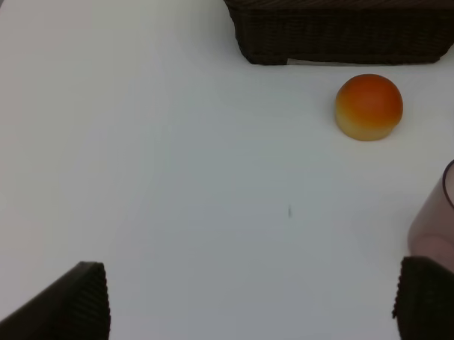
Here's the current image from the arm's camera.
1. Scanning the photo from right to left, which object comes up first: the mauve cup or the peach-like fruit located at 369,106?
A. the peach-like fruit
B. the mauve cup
B. the mauve cup
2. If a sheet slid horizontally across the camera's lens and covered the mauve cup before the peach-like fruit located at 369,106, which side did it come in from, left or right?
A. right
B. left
A. right
